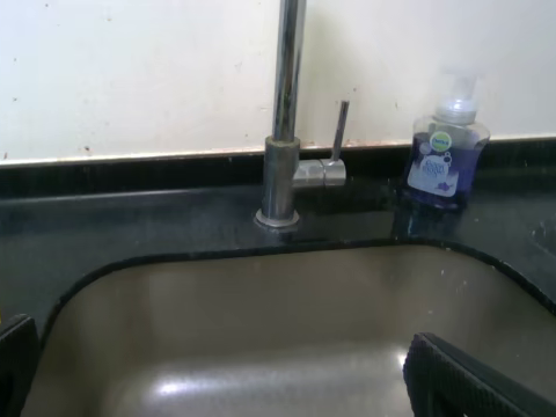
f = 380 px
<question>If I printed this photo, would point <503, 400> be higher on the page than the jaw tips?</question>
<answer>No.</answer>
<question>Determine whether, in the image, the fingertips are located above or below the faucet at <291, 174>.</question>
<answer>The fingertips appear below the faucet at <291, 174> in the image.</answer>
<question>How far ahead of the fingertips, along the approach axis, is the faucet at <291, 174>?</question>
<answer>31.4 cm or so.</answer>
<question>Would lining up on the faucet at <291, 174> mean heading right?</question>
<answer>yes</answer>
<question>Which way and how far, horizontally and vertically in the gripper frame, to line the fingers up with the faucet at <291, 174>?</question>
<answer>Shift 6.9 cm right and 8.3 cm down.</answer>
